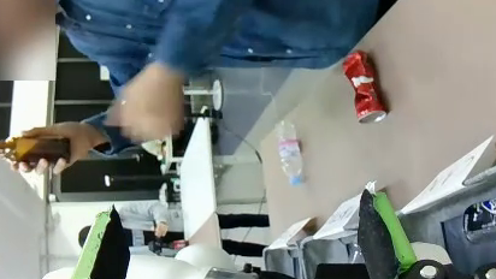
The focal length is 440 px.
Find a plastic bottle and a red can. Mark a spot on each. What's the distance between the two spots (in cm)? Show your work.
Plastic bottle: at (290, 158), depth ~ 112.6 cm
Red can: at (358, 67), depth ~ 77.9 cm
Gap in the image plane ~ 21.7 cm
Depth gap = 112.6 - 77.9 = 34.7 cm
Total distance = sqrt(gap in the image plane**2 + depth gap**2) = sqrt(21.7**2 + 34.7**2) = 40.9 cm
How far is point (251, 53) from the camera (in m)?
0.86
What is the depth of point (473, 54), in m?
0.54
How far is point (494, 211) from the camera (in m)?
0.47
